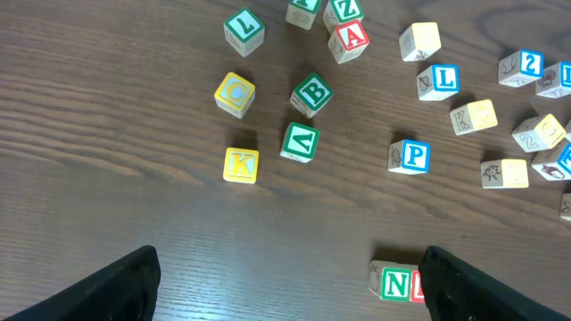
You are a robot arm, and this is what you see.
Operator: The arm nudges the wooden cube seen at (419, 40) directly toward the yellow-topped cube seen at (241, 163). In which image direction does the wooden cube seen at (419, 40) move, right or left?
A: left
B: right
Robot: A: left
Operator: Viewing the camera frame through a mirror by mistake, on which side of the gripper would the block seen at (244, 28) seem to be, left or right?
A: right
B: left
Robot: A: right
Operator: From the camera's view, which side of the wooden cube seen at (419, 40) faces away from the block seen at (244, 28), right or left, so a sideways reach there won't hit the block seen at (244, 28)?
A: left
B: right
Robot: B: right
Operator: If the robot must leave behind whichever item appears nearer the top of the photo, which of the wooden cube seen at (419, 40) or the yellow-topped cube seen at (241, 163) does it take?
A: the wooden cube
B: the yellow-topped cube
Robot: B: the yellow-topped cube
Operator: Scanning this photo from top to bottom, which of the block seen at (244, 28) or the yellow-topped cube seen at (241, 163) do you reach last?
A: the block
B: the yellow-topped cube
Robot: B: the yellow-topped cube
Operator: Should the gripper head left in the camera's view if it wants to get sideways closer to the yellow-topped cube seen at (241, 163)?
A: no
B: yes
Robot: B: yes
